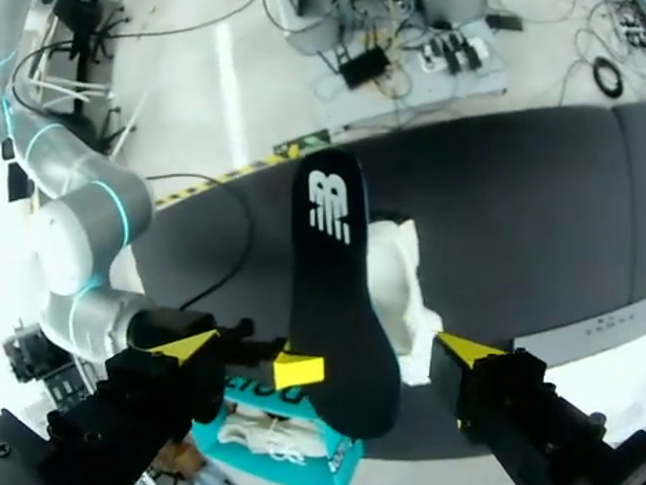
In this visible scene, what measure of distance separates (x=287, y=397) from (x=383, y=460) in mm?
368

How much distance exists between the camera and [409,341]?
33.1 cm

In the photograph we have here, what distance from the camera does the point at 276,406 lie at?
43.7 centimetres

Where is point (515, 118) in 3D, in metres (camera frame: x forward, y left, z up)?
(0.342, -0.292, 0.186)

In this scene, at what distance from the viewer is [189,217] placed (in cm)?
62.4

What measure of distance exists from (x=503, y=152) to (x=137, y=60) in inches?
103.09

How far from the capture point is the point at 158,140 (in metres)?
1.68

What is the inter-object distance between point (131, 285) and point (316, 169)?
2589 millimetres

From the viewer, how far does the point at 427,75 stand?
3.020ft

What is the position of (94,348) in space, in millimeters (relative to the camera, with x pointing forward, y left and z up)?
(218, 236, -113)

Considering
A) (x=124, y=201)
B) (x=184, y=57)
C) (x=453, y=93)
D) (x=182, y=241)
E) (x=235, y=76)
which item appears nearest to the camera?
(x=124, y=201)

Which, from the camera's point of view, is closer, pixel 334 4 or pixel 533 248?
pixel 533 248

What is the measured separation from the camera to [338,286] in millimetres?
216

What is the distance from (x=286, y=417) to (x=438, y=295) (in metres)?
0.47

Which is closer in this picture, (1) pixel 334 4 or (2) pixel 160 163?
(1) pixel 334 4

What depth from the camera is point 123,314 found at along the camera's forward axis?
0.23 metres

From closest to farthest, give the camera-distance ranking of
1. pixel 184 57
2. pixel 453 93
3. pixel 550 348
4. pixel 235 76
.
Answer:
pixel 550 348 < pixel 453 93 < pixel 235 76 < pixel 184 57

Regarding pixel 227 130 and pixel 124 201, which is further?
pixel 227 130

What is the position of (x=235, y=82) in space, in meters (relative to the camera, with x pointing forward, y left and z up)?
(1.378, 0.488, 0.874)

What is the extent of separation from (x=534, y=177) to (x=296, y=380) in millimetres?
422

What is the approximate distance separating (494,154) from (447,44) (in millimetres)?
777

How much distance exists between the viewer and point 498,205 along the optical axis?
381 mm

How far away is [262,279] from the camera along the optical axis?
571mm
